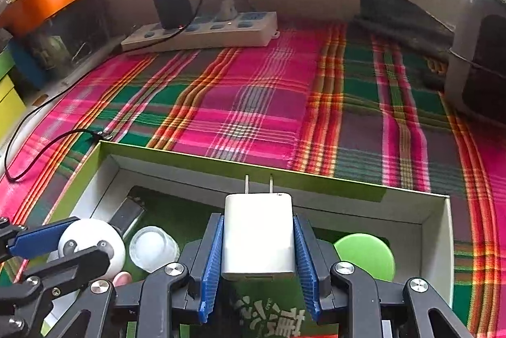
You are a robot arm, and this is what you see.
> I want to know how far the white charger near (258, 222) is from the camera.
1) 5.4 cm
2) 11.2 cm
2)
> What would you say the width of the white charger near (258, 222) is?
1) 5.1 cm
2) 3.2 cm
2)
